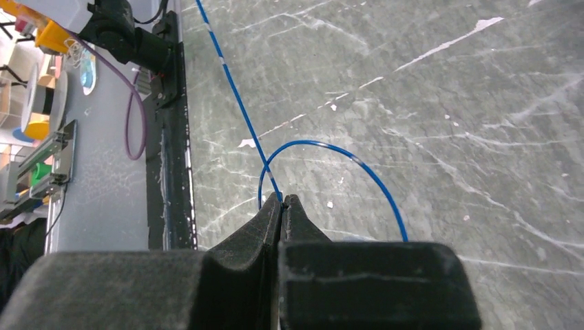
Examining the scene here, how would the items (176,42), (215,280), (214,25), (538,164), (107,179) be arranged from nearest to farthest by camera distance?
1. (215,280)
2. (538,164)
3. (214,25)
4. (176,42)
5. (107,179)

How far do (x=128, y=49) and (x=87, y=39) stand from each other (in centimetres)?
5.5

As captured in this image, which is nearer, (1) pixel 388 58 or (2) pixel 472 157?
(2) pixel 472 157

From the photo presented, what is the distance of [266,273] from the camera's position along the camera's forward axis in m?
0.042

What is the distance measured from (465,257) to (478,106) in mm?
133

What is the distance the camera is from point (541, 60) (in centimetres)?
24.5

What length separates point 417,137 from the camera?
290 mm

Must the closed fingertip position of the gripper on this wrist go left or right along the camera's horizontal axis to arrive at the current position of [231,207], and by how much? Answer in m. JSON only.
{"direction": "left", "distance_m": 0.085}

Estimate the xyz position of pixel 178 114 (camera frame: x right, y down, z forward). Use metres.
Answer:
(-0.208, -0.086, 0.520)

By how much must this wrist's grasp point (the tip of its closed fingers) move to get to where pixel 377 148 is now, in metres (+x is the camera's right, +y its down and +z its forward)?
(0.089, -0.035, 0.162)

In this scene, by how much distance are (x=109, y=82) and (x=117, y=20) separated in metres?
0.301

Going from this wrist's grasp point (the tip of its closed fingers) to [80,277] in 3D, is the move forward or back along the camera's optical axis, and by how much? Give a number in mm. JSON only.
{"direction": "back", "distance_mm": 118}

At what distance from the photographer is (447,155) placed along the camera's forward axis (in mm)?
272

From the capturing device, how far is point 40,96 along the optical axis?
0.812 metres

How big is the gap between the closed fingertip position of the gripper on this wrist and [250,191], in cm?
25.5

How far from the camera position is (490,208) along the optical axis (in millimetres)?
247

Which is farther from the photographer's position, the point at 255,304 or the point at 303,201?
the point at 303,201

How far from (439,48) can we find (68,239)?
81.7cm

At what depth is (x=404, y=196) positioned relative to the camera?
0.942 feet

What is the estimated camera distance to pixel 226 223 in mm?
411

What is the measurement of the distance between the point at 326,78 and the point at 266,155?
123 millimetres

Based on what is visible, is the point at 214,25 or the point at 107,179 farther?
the point at 107,179

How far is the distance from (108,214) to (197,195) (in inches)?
10.63

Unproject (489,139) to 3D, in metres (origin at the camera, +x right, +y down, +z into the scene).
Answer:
(0.166, -0.021, 0.256)

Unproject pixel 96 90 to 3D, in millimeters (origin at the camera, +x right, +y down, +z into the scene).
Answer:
(-494, -181, 729)

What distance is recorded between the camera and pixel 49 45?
0.846m

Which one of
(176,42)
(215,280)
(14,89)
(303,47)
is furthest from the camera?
(14,89)
